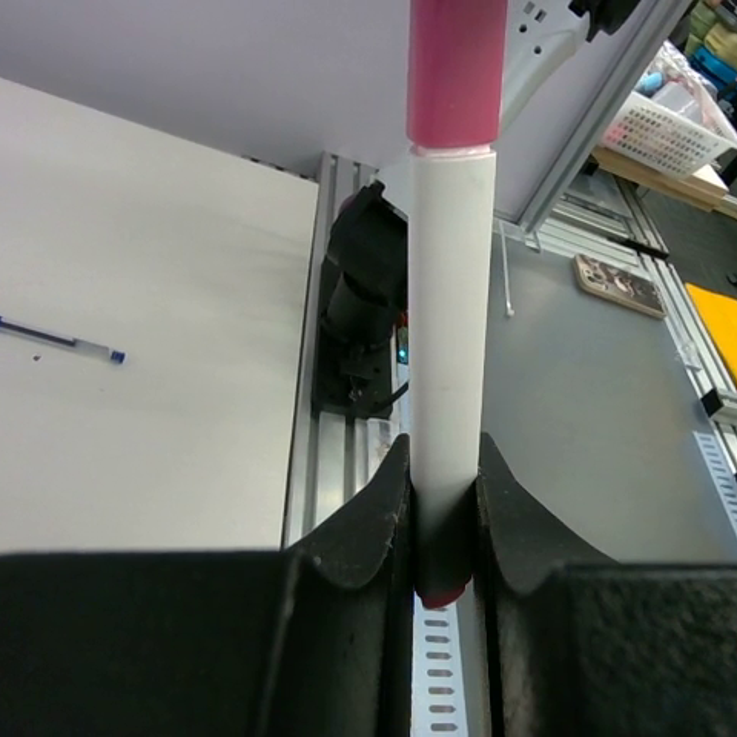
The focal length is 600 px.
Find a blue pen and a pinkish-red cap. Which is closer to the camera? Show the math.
Blue pen: at (36, 333), depth ~ 43.8 cm
Pinkish-red cap: at (455, 68), depth ~ 7.1 cm
Depths: 7.1 < 43.8
Closer: pinkish-red cap
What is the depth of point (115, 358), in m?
0.454
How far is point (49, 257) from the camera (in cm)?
48.8
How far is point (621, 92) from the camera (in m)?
0.727
